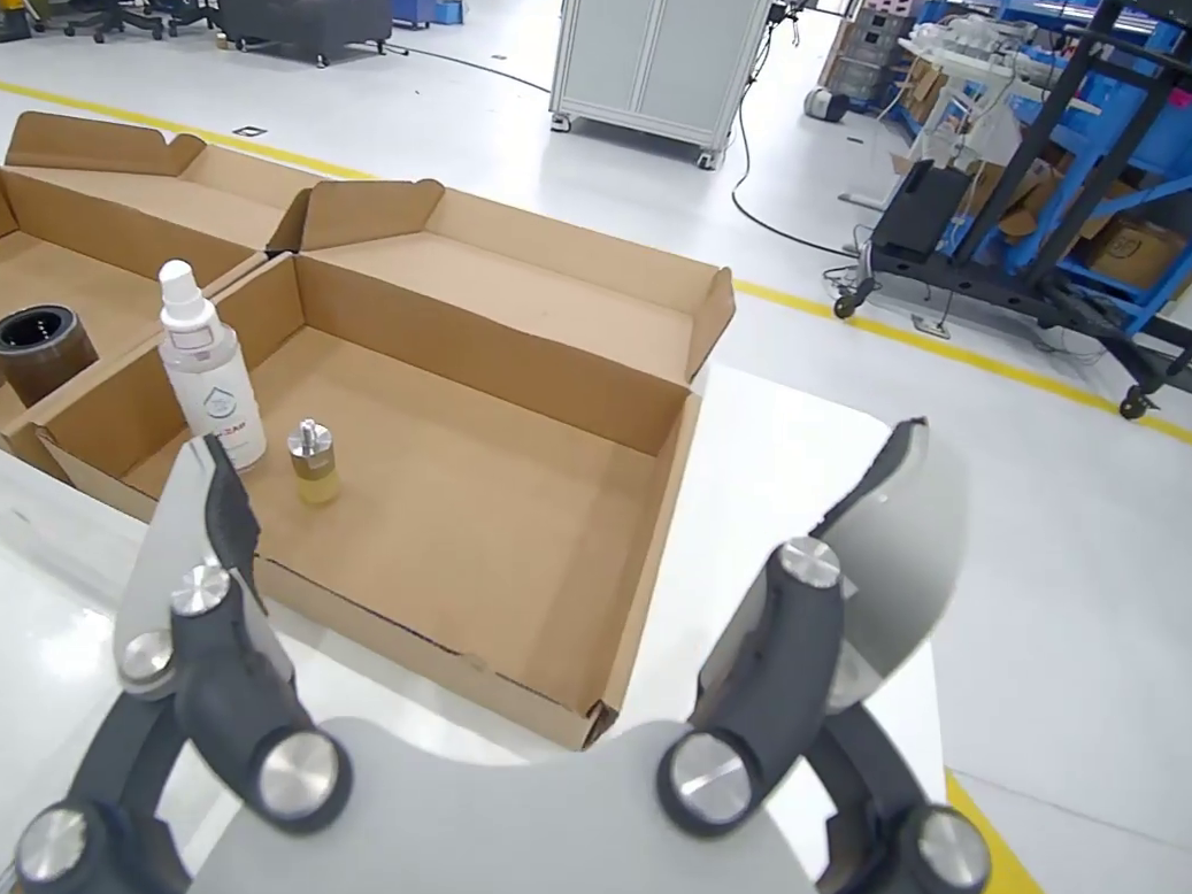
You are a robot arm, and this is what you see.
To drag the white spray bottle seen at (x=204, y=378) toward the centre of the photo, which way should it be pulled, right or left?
right
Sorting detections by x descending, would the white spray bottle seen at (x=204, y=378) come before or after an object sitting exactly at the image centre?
after
